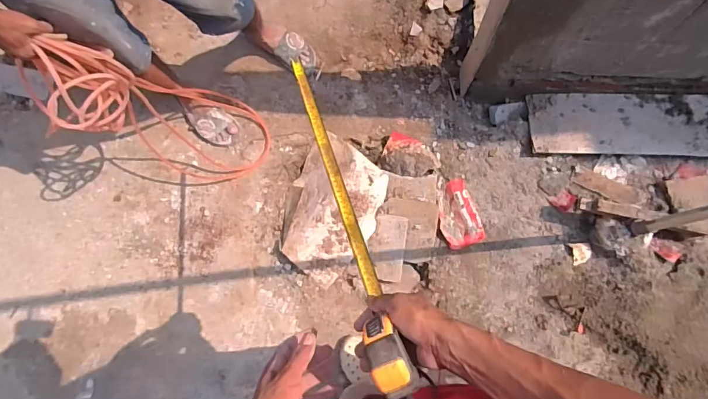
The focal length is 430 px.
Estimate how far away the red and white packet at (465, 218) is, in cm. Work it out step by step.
Endpoints: (446, 182), (467, 247)
Actual span ≈ 23.5 cm
Apparent span = √((467 - 446)² + (247 - 182)²) = 68 px
Distance = focal length · actual span / apparent span = 430 · 23.5 / 68 = 148.6 cm
